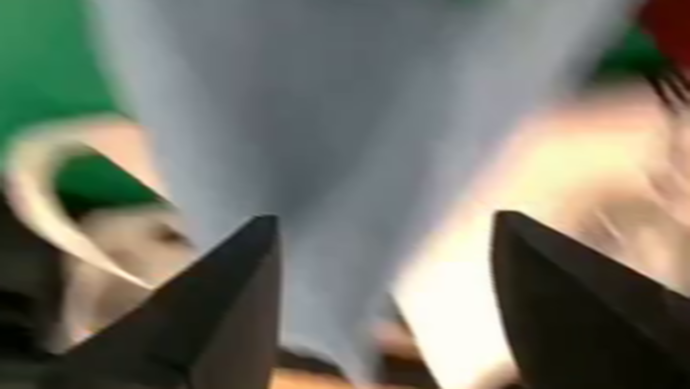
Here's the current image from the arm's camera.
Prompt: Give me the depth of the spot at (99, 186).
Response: About 28.7 cm.

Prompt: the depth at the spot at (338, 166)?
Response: About 23.6 cm.

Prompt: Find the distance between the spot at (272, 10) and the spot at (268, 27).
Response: About 0.6 cm.

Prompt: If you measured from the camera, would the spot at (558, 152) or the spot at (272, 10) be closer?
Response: The spot at (272, 10).

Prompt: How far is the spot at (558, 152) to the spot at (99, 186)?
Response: About 22.1 cm.

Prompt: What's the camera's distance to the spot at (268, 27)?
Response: About 22.0 cm.

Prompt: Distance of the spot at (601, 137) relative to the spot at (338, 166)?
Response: About 14.4 cm.

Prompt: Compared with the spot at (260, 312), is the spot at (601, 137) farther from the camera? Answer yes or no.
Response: Yes.

